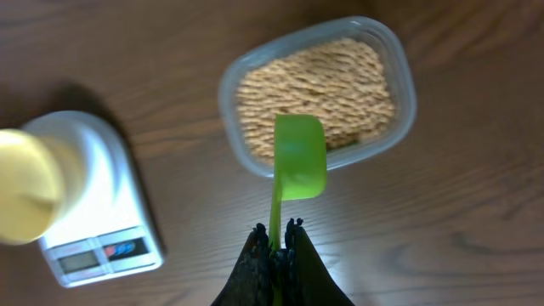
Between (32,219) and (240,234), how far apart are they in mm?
240

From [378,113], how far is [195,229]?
254 mm

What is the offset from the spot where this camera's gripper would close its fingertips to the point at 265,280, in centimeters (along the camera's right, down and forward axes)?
(-0.1, -0.4, -2.9)

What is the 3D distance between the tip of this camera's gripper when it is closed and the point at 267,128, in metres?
0.178

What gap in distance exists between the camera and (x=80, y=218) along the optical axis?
338 mm

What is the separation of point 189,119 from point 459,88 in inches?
11.70

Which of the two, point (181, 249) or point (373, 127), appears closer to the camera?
point (373, 127)

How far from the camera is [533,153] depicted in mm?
278

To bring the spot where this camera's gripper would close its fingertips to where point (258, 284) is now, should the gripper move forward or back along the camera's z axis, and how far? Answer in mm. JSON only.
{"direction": "back", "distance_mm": 30}

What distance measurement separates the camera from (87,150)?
0.312 metres

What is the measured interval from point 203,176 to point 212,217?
2.06 inches

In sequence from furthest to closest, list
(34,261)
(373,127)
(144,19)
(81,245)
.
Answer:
(34,261)
(81,245)
(144,19)
(373,127)

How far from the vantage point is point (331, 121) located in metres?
0.259

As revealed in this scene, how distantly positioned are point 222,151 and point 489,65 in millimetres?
296

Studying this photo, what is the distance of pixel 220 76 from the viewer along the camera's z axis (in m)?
0.320

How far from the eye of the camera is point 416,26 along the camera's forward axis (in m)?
0.281

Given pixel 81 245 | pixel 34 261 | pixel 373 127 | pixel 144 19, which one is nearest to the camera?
pixel 373 127

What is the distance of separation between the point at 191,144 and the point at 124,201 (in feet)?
0.349

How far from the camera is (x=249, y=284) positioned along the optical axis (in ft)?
0.212

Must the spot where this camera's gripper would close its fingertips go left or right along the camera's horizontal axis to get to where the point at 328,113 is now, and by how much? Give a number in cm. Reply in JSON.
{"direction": "right", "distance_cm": 5.6}

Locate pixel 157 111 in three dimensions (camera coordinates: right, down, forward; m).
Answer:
(-0.137, -0.049, 0.338)

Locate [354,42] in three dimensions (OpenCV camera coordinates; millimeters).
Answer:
(75, -97, 242)

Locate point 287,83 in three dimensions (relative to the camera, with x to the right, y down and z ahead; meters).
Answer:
(0.017, -0.063, 0.257)

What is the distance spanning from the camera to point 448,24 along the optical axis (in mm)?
276

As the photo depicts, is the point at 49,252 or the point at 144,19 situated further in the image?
the point at 49,252

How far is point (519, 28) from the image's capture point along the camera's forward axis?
0.268 m
